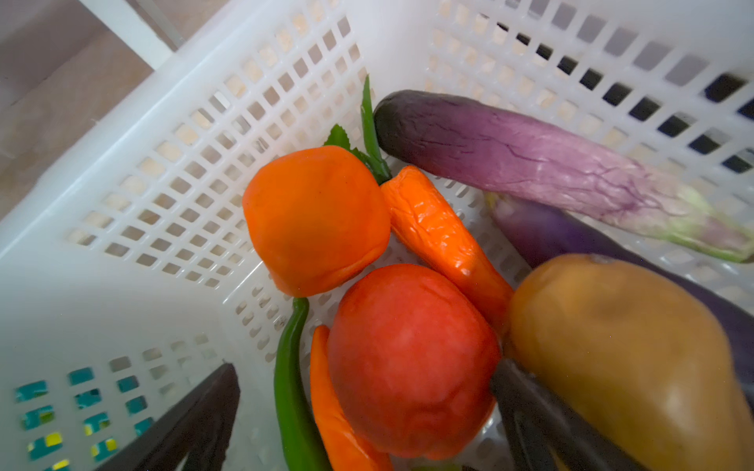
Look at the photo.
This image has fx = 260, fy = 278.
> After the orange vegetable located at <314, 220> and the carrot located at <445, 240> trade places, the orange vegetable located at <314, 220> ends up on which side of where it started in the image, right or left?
right
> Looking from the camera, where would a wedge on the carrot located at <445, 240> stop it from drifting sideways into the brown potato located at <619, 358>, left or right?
right
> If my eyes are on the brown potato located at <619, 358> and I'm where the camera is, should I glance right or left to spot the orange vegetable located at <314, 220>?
left
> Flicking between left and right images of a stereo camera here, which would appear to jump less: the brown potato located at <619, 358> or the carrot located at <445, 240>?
the carrot
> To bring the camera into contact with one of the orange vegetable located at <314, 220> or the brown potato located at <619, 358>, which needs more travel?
the orange vegetable
